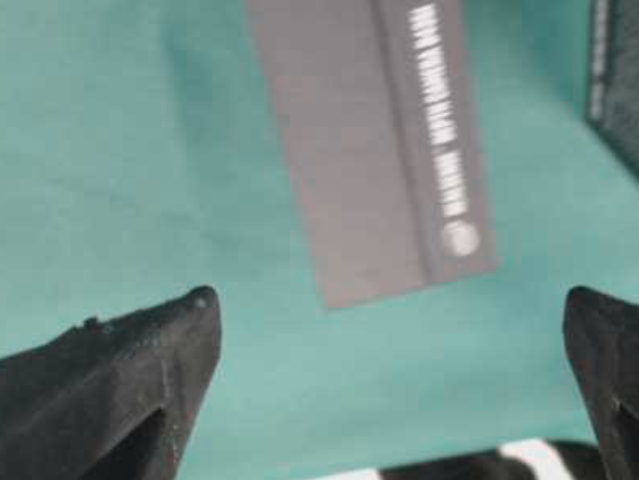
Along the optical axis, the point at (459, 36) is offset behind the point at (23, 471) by 15.1 centimetres.
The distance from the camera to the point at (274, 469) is 43.4 centimetres.
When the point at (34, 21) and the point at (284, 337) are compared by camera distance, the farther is the point at (284, 337).
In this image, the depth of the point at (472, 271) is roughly 28.9 centimetres.
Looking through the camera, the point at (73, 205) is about 35.8 centimetres away.
